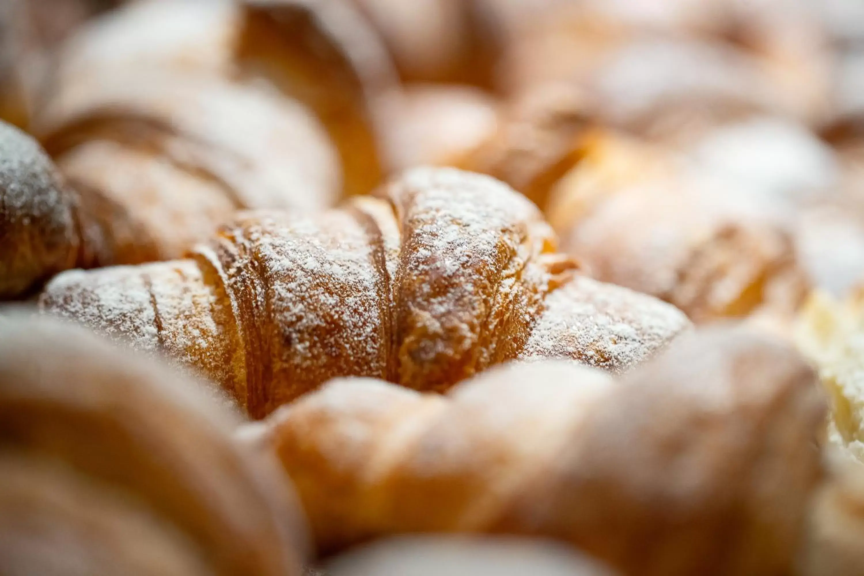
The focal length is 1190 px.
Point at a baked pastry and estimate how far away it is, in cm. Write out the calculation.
Position in the image: (371, 293)
Edge pixels: (40, 303), (672, 308)
Apparent size = sqrt((672 - 40)^2 + (308 - 303)^2) = 632 px
Physical size: about 13.0 cm
Distance = focal length * physical size / apparent size = 1190 * 13.0 / 632 = 24.5 cm
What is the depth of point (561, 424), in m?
0.196
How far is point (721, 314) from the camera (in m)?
0.300
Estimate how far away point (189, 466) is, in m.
0.177
